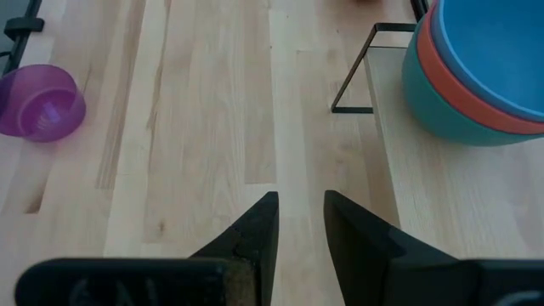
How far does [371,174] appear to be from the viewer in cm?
42.7

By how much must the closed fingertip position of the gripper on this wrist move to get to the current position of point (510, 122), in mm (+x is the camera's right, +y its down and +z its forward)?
(162, -42, 88)

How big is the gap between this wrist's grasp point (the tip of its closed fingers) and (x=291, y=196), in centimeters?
29.9

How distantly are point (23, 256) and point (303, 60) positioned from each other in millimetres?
505

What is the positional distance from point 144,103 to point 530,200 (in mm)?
512

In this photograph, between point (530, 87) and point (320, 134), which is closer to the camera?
point (530, 87)

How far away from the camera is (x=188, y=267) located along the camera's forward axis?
35mm

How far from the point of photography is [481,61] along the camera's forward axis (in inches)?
9.79

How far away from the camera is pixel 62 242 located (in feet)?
1.182

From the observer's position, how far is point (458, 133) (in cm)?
23.2

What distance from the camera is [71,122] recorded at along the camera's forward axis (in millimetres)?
404

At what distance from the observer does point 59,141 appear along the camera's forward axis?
41.1 centimetres

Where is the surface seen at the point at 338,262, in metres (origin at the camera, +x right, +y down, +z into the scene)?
(0.021, 0.034, 0.087)

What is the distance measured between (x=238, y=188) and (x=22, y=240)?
0.290 m

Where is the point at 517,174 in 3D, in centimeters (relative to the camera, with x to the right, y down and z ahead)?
(25.1, 2.0, 27.9)

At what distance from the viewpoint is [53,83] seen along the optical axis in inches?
17.13

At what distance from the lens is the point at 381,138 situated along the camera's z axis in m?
0.291

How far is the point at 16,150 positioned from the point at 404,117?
1.745 ft

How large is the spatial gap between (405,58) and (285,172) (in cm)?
22.4

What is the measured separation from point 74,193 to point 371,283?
44.2 centimetres

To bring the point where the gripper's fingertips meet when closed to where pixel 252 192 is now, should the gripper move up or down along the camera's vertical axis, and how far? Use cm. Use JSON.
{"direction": "down", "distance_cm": 3.6}

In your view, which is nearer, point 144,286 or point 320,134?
point 144,286

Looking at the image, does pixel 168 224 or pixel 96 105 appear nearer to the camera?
pixel 168 224

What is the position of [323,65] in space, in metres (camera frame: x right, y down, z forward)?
(0.091, -0.162, 0.496)

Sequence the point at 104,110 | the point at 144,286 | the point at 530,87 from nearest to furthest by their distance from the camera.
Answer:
1. the point at 144,286
2. the point at 530,87
3. the point at 104,110

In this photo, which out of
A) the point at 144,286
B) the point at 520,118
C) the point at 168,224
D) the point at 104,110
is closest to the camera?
the point at 144,286

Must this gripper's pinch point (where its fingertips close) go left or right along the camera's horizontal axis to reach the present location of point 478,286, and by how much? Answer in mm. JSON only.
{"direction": "right", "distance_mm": 16}
